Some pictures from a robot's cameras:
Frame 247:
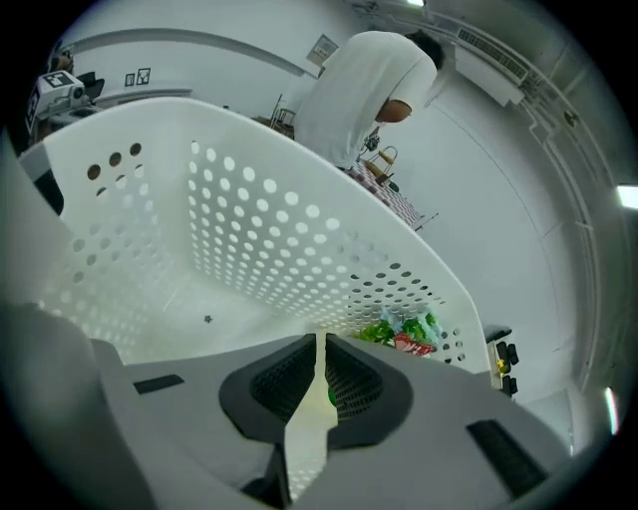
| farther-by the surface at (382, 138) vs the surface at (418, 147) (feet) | 0.9 |
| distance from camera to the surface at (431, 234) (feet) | 6.9 |
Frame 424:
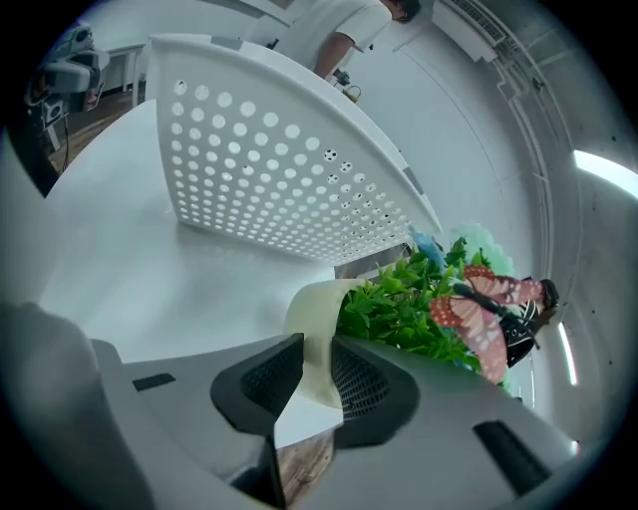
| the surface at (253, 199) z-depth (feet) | 0.4 |
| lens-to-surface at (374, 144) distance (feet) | 0.3 |
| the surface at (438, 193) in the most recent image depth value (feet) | 6.8 |
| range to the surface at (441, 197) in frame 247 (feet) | 5.9 |
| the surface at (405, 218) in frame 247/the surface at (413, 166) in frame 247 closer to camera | surface at (405, 218) in frame 247 |
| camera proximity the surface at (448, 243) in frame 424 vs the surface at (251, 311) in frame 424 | surface at (251, 311) in frame 424 |
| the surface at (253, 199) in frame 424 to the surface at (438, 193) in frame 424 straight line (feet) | 10.0 |
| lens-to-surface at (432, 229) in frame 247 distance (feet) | 6.8 |
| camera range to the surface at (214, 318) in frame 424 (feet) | 0.5 |
